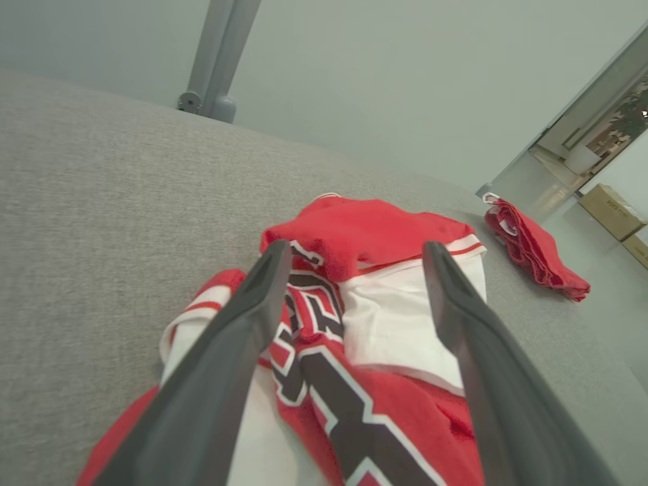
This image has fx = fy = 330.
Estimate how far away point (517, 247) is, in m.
0.403
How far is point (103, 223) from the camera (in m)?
0.165
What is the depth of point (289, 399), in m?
0.119
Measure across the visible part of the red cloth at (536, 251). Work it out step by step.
Real size ≈ 16.3 cm
Edge pixels: (491, 210), (585, 296)
Size in pixels = √((585 - 491)² + (296 - 210)²) = 127 px
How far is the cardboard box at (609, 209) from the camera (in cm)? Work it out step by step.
Real size ≈ 47.6 cm
Edge pixels: (590, 191), (634, 232)
Size in pixels = √((634 - 590)² + (232 - 191)²) = 60 px
Depth = focal length × real size / size in pixels = 330 × 47.6 / 60 = 261.8 cm
